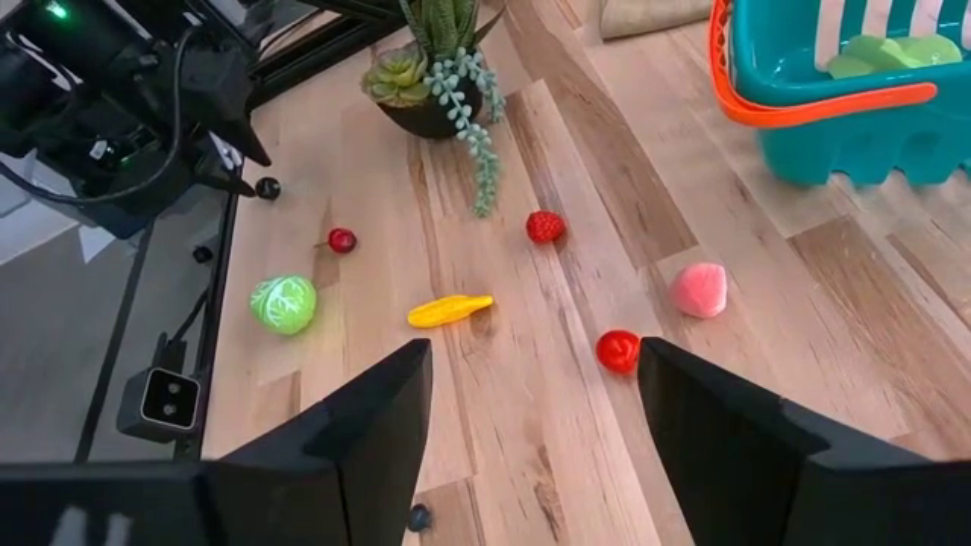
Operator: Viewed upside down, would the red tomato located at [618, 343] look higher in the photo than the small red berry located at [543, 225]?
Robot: yes
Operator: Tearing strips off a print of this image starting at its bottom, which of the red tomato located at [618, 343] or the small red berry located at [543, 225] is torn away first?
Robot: the red tomato
